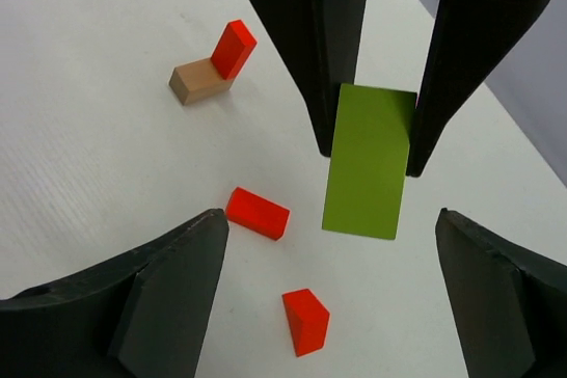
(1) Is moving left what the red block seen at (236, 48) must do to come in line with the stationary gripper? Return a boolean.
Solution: false
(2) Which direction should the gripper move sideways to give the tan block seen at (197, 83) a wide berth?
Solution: right
